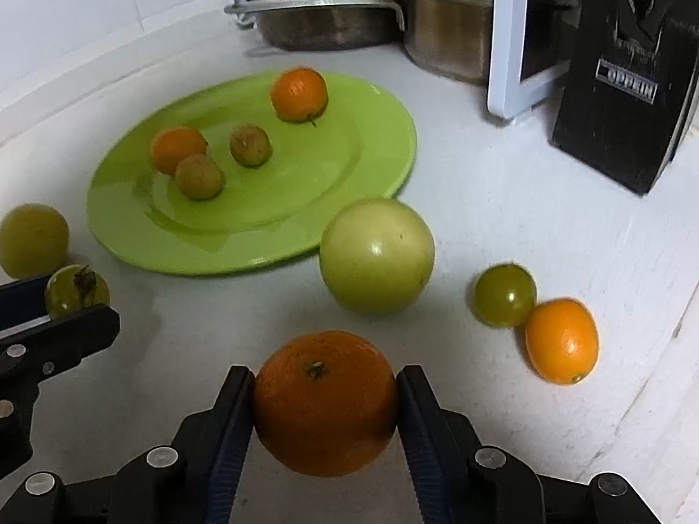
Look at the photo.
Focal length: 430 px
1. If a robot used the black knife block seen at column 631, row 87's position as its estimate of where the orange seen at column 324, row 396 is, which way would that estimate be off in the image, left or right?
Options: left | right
right
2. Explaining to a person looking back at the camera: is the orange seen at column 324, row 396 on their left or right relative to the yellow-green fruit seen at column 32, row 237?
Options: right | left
left
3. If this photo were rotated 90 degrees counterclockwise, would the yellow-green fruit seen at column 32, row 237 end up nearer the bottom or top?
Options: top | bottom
bottom
